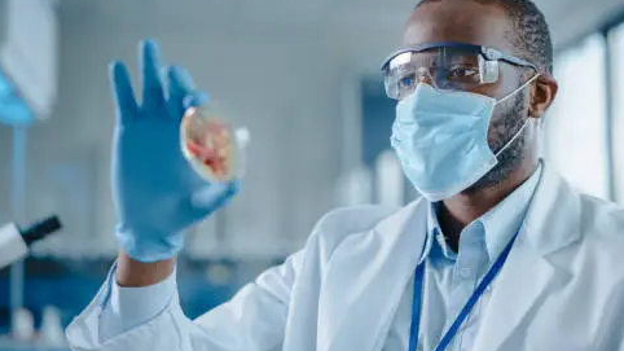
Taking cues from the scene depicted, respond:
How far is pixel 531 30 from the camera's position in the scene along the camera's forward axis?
156cm

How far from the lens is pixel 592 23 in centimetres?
532

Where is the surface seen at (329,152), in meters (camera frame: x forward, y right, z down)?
(6.52, 0.14, -0.19)

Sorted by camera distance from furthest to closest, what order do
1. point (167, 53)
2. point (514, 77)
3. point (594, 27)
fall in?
point (167, 53)
point (594, 27)
point (514, 77)

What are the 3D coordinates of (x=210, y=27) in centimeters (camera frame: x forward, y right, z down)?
(624, -78, -113)

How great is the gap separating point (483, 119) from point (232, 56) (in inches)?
199

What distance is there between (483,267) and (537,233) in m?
0.12

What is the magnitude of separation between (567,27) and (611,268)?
4681 millimetres

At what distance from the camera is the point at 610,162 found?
4.88m

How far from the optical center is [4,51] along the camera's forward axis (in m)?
2.61

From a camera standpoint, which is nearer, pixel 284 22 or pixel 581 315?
pixel 581 315

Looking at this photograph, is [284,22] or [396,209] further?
[284,22]

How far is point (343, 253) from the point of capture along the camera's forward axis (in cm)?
158

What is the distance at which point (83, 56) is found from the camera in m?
6.22

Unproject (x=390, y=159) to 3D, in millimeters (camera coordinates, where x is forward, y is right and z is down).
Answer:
(7254, 706, -140)

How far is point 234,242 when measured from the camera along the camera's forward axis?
6232 millimetres

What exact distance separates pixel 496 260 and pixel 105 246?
4.89 m

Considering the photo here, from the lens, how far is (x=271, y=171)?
639 cm

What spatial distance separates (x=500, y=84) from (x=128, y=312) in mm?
790

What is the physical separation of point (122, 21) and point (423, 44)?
4963mm

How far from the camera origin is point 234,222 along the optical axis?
6238mm

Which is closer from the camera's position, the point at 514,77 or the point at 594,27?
the point at 514,77

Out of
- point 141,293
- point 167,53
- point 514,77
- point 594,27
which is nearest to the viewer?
point 141,293
